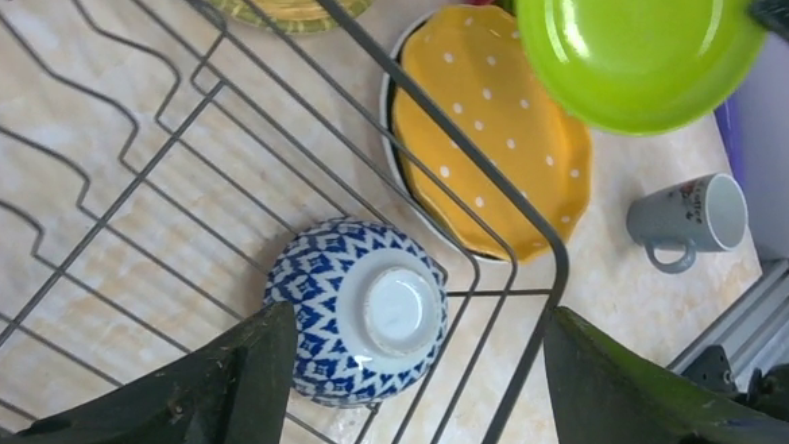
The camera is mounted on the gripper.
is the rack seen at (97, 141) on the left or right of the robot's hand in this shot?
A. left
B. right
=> A
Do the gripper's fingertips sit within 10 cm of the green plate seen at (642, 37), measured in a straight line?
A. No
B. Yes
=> A
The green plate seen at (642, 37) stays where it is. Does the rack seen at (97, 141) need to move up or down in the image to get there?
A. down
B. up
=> B
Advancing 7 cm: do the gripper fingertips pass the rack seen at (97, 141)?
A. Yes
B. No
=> B
